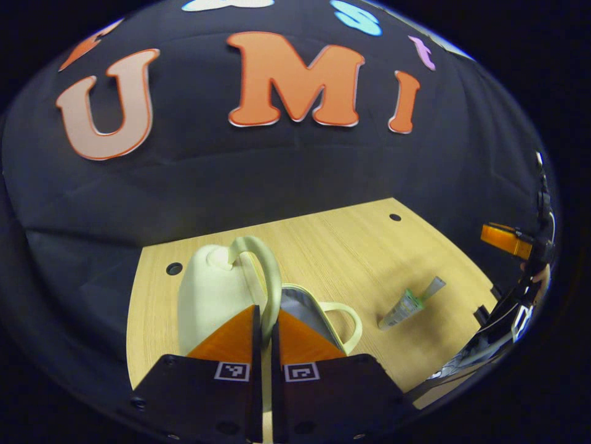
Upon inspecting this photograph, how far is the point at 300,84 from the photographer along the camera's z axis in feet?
0.614

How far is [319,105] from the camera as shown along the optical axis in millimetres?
220

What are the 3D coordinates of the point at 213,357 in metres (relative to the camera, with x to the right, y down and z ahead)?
(-0.035, 0.073, 0.066)

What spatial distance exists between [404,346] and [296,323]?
20.5cm

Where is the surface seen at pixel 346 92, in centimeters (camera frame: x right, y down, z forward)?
(8.1, -20.5, 21.5)

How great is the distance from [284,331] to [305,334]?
0.042ft

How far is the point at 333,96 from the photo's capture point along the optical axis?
0.215 meters

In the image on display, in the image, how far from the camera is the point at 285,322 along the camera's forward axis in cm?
11.4

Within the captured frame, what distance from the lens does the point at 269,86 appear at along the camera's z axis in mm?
177

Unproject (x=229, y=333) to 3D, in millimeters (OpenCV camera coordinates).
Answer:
(-35, 73, 92)

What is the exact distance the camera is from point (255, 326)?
0.344 ft

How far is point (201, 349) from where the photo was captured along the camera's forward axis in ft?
0.228

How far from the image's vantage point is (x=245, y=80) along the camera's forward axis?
16.1 cm

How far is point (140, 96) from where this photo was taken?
116 mm
